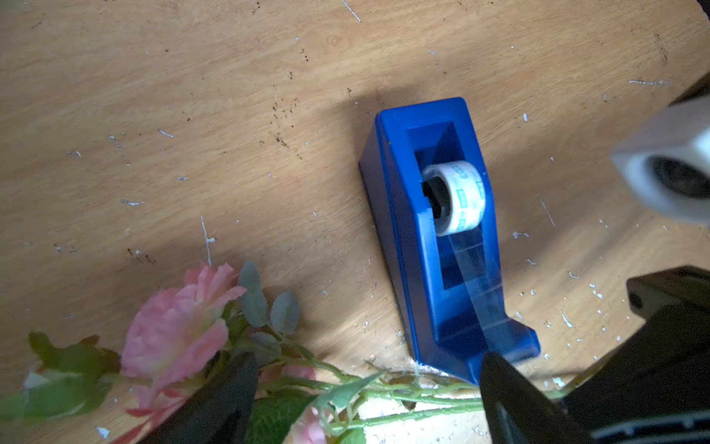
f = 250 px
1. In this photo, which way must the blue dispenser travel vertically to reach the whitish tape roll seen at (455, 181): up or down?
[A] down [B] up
[B]
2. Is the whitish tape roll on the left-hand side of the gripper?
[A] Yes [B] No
[B]
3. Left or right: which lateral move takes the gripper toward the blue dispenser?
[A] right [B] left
[A]
